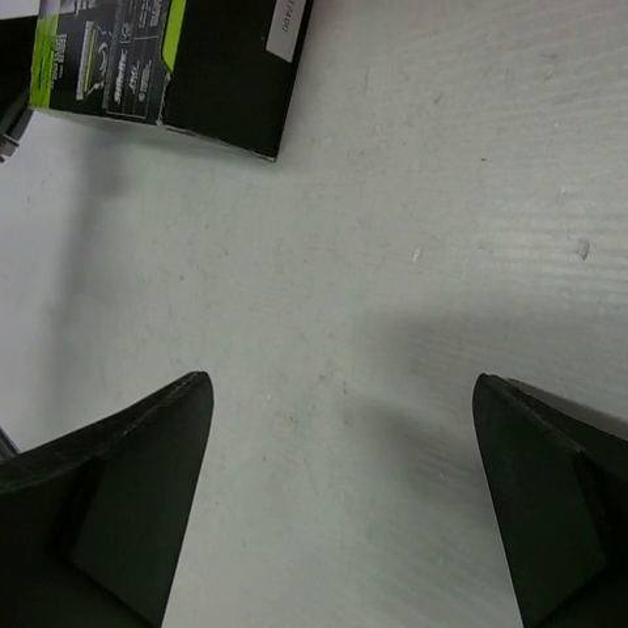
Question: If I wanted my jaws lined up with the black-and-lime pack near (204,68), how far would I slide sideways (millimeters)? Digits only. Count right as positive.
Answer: -49

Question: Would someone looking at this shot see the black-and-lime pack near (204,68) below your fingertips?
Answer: no

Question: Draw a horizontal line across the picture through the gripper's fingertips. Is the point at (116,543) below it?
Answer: yes

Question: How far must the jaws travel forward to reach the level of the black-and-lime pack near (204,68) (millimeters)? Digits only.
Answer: 112

